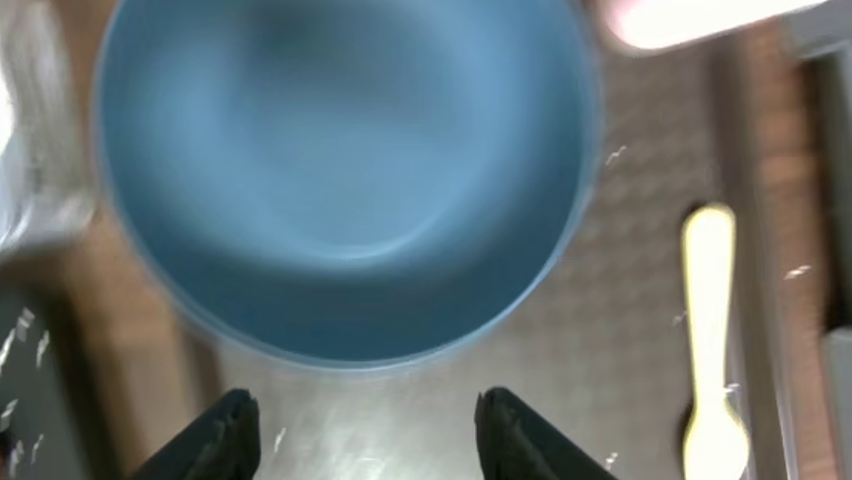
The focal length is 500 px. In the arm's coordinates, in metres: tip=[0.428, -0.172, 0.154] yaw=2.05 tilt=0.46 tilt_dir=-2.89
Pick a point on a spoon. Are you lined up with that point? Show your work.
Spoon: at (717, 442)
Going straight down, the gripper lands at: (327, 306)
Gap right in the image ≈ 0.210 m
Gap up in the image ≈ -0.075 m
Image right, in the arm's axes = (cos(yaw), sin(yaw)) = (cos(2.05), sin(2.05)) = (-0.461, 0.887)
Image up, in the arm's axes = (-sin(yaw), cos(yaw)) = (-0.887, -0.461)
Move = gap right × image right + gap up × image up = 0.210 × (-0.461, 0.887) + (-0.075) × (-0.887, -0.461) = (-0.030, 0.221) m
Goal = tip + move = (0.428, -0.172) + (-0.030, 0.221) = (0.398, 0.049) m
Distance to move = √((-0.030)² + 0.221²) = 0.223 m
Lined up (within 0.02 m)? 0.223 ≥ 0.02, so no
